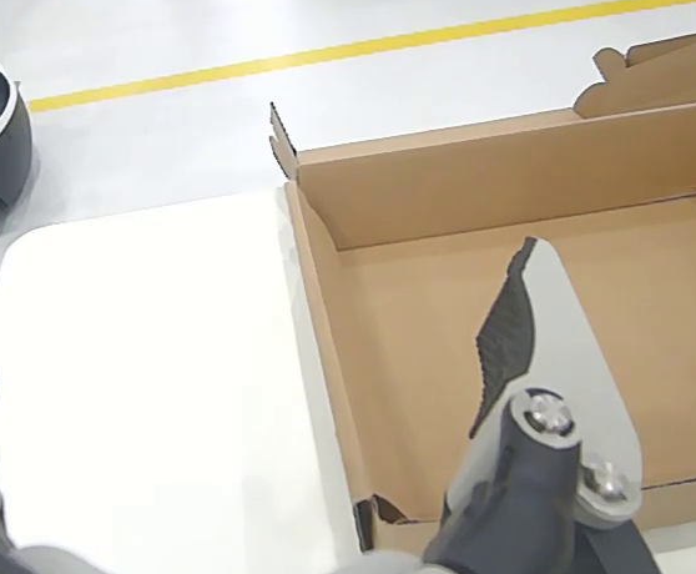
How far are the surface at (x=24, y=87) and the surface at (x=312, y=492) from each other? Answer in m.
About 2.232 meters.
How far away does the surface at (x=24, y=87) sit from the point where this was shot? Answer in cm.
200.9 centimeters, roughly.
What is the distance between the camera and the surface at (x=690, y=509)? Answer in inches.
Roughly 11.2 inches from the viewpoint.
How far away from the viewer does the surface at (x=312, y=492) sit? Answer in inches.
About 12.9 inches.
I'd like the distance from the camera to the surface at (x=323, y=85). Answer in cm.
The camera is 189.9 centimeters from the surface at (x=323, y=85).
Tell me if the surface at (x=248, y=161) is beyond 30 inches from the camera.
yes
